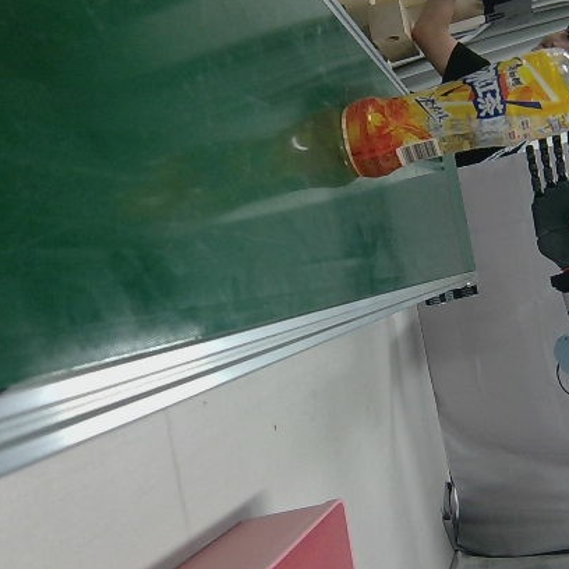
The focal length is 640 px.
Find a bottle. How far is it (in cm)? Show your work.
Pixel: (525, 98)
Opposite edges: (474, 73), (494, 146)
Size in pixels = √((494 − 474)² + (146 − 73)²) = 76 px
True size ≈ 6.1 cm
Depth = focal length × true size ÷ size in pixels = 640 × 6.1 ÷ 76 = 51.4 cm
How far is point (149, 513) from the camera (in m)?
0.51
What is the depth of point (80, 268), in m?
0.18
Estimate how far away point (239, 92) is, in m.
0.32
